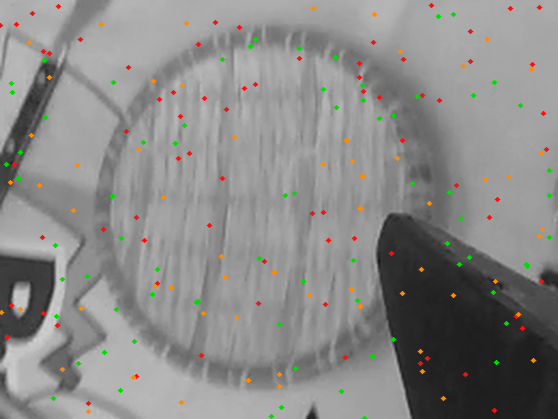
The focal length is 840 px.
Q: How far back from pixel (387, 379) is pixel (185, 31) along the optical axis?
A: 6.7 cm.
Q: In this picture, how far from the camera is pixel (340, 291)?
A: 40.8 cm.
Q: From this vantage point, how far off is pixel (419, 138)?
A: 39.6 cm.
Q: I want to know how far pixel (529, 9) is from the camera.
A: 40.3 cm.
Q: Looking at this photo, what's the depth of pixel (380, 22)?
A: 42.9 cm.
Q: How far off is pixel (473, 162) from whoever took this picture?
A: 40.3 cm.
